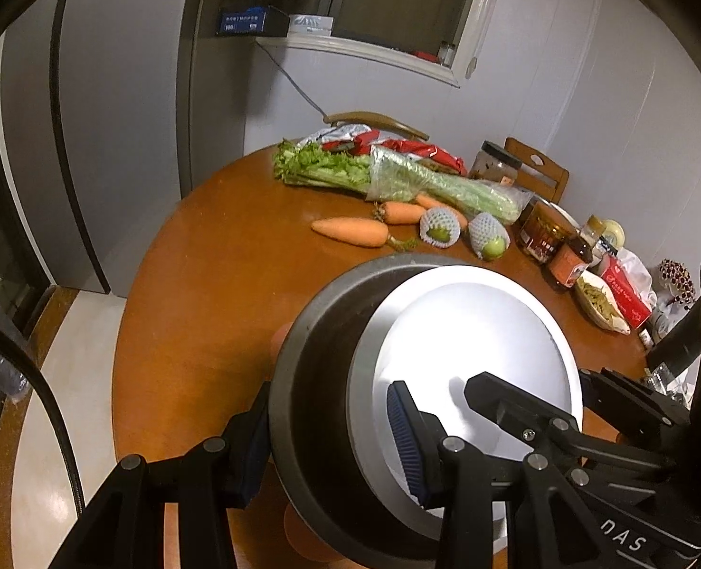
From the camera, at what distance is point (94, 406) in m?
0.67

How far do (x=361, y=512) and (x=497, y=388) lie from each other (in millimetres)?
73

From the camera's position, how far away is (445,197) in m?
0.41

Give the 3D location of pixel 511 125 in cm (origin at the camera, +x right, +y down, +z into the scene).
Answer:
(83.0, -83.6, 117.4)

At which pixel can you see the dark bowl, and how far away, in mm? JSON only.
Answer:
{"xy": [312, 361], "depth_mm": 109}

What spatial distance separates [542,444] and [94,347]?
1339 millimetres

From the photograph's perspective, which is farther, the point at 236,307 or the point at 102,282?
the point at 102,282

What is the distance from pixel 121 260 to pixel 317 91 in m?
1.08

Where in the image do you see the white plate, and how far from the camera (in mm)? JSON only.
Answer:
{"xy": [478, 361], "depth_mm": 137}

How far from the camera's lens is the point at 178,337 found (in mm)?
208

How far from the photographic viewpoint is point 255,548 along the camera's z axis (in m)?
0.12

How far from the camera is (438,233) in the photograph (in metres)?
0.38

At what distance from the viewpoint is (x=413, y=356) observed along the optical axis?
0.13 m

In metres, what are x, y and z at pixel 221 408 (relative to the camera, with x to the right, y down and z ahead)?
(-0.092, 0.087, 0.179)

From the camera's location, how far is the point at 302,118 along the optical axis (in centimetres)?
118.6

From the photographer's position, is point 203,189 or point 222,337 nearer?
point 222,337

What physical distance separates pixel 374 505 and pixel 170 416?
0.527ft

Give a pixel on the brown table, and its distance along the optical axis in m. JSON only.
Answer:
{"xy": [207, 276], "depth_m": 0.261}

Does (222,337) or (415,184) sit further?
(415,184)

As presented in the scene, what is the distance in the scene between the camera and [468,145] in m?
1.28
